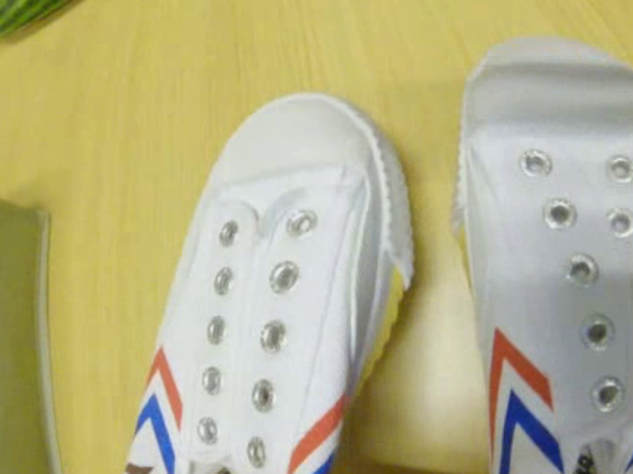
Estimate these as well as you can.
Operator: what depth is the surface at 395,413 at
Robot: Its depth is about 174 mm.
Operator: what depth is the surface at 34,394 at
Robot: Its depth is about 247 mm.
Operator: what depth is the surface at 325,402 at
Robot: Its depth is about 115 mm.
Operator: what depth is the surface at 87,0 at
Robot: Its depth is about 375 mm.
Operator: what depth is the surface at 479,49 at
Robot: Its depth is about 206 mm.
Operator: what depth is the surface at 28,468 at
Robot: Its depth is about 220 mm.
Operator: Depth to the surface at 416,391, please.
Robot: Somewhere near 174 mm.
